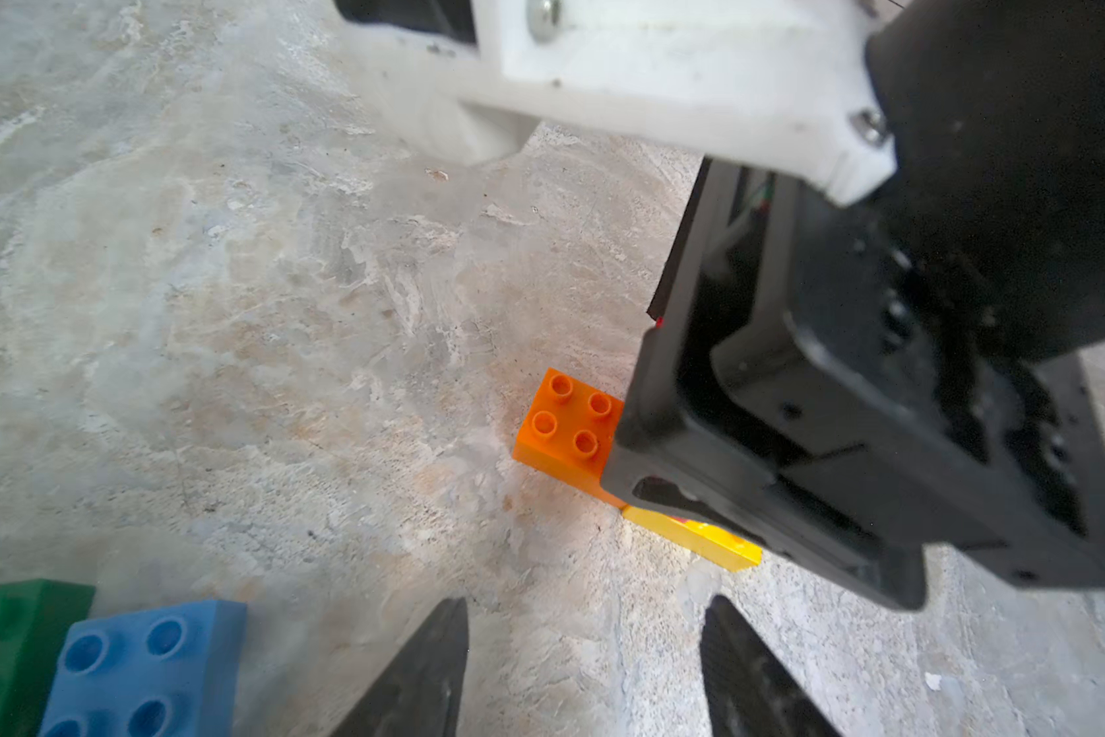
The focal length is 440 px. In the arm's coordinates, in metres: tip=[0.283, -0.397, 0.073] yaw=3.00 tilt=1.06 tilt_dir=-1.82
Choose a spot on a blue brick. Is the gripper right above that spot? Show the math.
Blue brick: at (148, 669)
Where the gripper would land: (551, 629)
Error right in the picture ≈ -0.105 m
Error up in the picture ≈ -0.010 m
Picture right, in the arm's axes = (cos(yaw), sin(yaw)) = (cos(3.00), sin(3.00)) = (-0.990, 0.141)
Picture up, in the arm's axes = (-sin(yaw), cos(yaw)) = (-0.141, -0.990)
Move = error right × picture right + error up × picture up = -0.105 × (-0.990, 0.141) + (-0.010) × (-0.141, -0.990) = (0.105, -0.005) m
Target = tip + move = (0.283, -0.397) + (0.105, -0.005) = (0.388, -0.402) m
Distance to move = √(0.105² + (-0.005)²) = 0.105 m
Lined up (within 0.02 m)? 0.105 ≥ 0.02, so no
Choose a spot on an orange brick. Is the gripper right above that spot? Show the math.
Orange brick: at (574, 413)
Where the gripper would land: (551, 629)
Error right in the picture ≈ 0.004 m
Error up in the picture ≈ 0.064 m
Picture right, in the arm's axes = (cos(yaw), sin(yaw)) = (cos(3.00), sin(3.00)) = (-0.990, 0.141)
Picture up, in the arm's axes = (-sin(yaw), cos(yaw)) = (-0.141, -0.990)
Move = error right × picture right + error up × picture up = 0.004 × (-0.990, 0.141) + 0.064 × (-0.141, -0.990) = (-0.013, -0.063) m
Target = tip + move = (0.283, -0.397) + (-0.013, -0.063) = (0.270, -0.460) m
Distance to move = √((-0.013)² + (-0.063)²) = 0.064 m
Lined up (within 0.02 m)? 0.064 ≥ 0.02, so no
